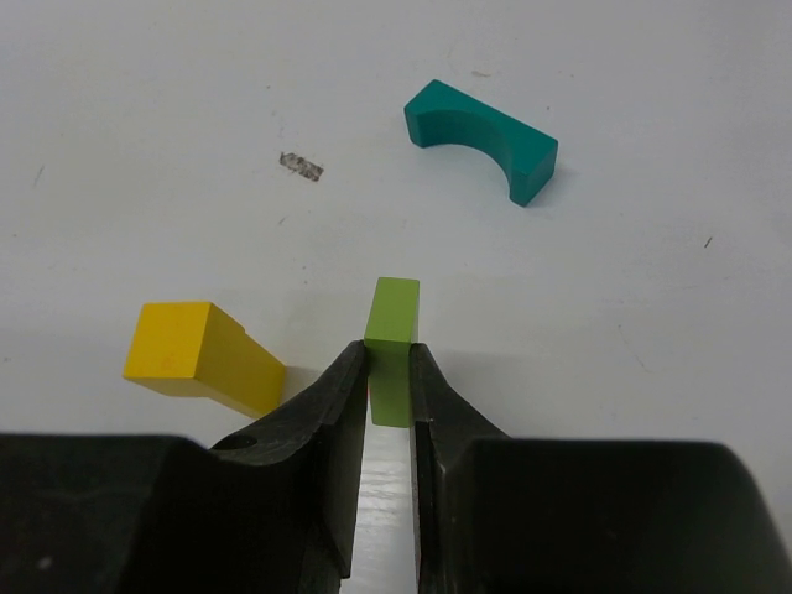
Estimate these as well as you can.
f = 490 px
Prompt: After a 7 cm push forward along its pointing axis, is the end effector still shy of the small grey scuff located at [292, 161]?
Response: yes

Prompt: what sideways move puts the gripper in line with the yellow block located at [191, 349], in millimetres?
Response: 59 mm left

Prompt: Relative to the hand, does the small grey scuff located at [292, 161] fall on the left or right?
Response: left

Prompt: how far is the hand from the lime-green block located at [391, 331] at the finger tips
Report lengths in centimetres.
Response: 1.5 cm

